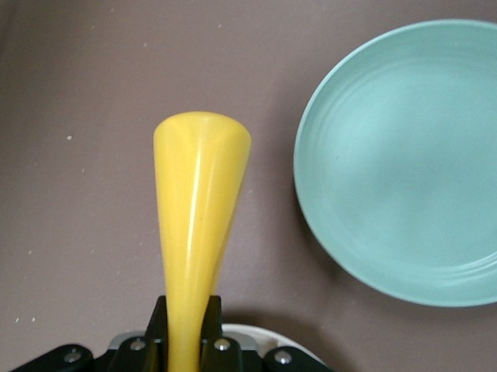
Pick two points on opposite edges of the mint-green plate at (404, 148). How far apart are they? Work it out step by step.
Physical size ≈ 19.4 cm
Edge pixels: (404, 27), (404, 298)
Size in pixels = 298 - 27 = 271 px
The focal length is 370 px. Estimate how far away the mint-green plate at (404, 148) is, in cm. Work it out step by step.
Depth = focal length * physical size / size in pixels = 370 * 19.4 / 271 = 26.5 cm
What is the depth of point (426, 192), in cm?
27.0
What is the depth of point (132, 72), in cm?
34.4
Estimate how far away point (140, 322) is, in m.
0.329
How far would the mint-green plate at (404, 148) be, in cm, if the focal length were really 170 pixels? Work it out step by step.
Depth = focal length * physical size / size in pixels = 170 * 19.4 / 271 = 12.2 cm
